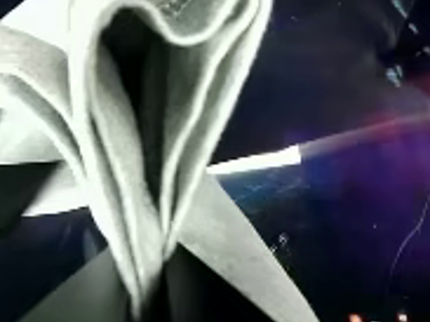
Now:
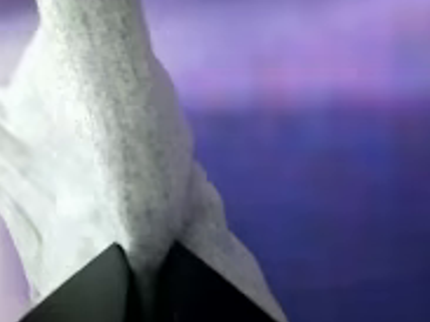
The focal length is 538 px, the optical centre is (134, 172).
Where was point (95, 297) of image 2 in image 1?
on the gripper
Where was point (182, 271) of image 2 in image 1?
on the gripper
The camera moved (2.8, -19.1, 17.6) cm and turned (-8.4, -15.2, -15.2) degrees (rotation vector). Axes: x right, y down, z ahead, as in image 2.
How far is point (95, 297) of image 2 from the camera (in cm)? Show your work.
Match in image 1: it moves with the camera, so can't triangulate
Depth ≈ 11.5 cm
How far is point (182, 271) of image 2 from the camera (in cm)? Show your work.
Match in image 1: it moves with the camera, so can't triangulate
Depth ≈ 13.2 cm
